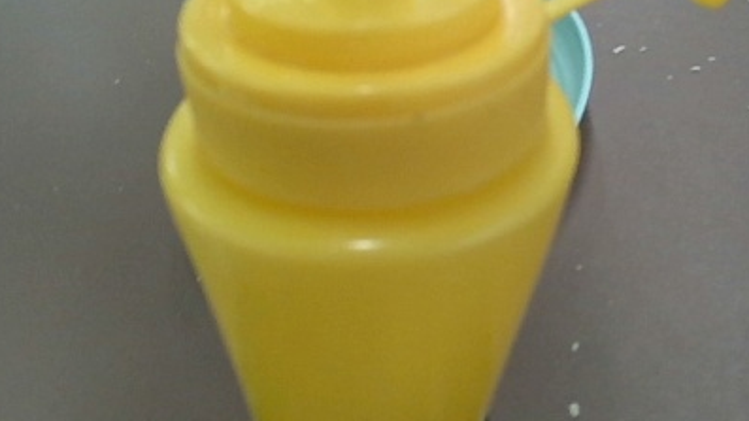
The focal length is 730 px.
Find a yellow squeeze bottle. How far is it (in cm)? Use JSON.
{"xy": [368, 148], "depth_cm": 6.1}
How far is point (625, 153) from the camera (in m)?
0.313
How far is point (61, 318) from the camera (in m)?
0.322
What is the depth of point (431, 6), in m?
0.063
